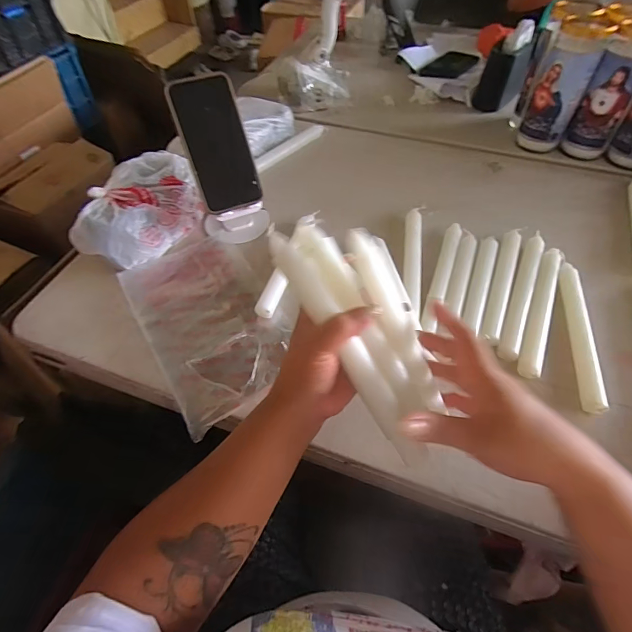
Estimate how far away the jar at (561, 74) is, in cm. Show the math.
Opposite edges: (592, 13), (526, 150)
Real span parallel to the image plane ≈ 24.4 cm
Apparent span = sqrt((592 - 526)^2 + (150 - 13)^2) = 152 px
Focal length ≈ 390 px
Distance = focal length * real span / apparent span = 390 * 24.4 / 152 = 62.6 cm
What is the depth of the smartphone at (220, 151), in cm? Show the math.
Opposite edges: (193, 76), (234, 210)
Real span parallel to the image plane ≈ 17.8 cm
Apparent span = sqrt((234 - 193)^2 + (210 - 76)^2) = 140 px
Distance = focal length * real span / apparent span = 390 * 17.8 / 140 = 49.6 cm
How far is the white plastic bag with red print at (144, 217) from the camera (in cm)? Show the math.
Opposite edges: (76, 250), (188, 162)
Real span parallel to the image plane ≈ 20.0 cm
Apparent span = sqrt((188 - 76)^2 + (250 - 162)^2) = 142 px
Distance = focal length * real span / apparent span = 390 * 20.0 / 142 = 54.9 cm
